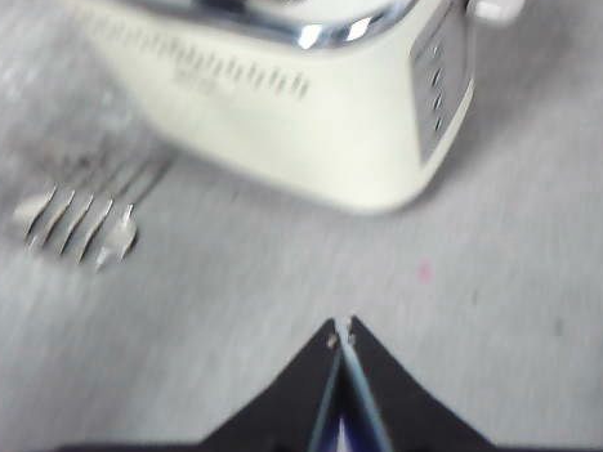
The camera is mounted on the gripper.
[request] Work out how far the toaster at pixel <307, 108> is from the camera's viewpoint. Answer in centimeters.
[reply] 31.2 cm
[request] depth from camera for the surface at <568, 287>
Answer in centimeters.
[reply] 36.0 cm
[request] Assess if the surface at <416, 410> is at a larger distance from the camera than the surface at <400, 174>. Return a boolean.
[reply] false
[request] Seen from the camera, which is farther off, the surface at <232, 401> or the surface at <376, 97>?
[reply] the surface at <232, 401>
[request] The toaster at pixel <307, 108> to the surface at <232, 401>, how far, in centimeters?
[reply] 19.7 cm
[request] Along the viewing direction, how far away is the surface at <170, 110>, in centimeters?
[reply] 41.2 cm
[request] Can you tell how far the surface at <401, 101> is from the camera, in centimeters?
[reply] 31.0 cm
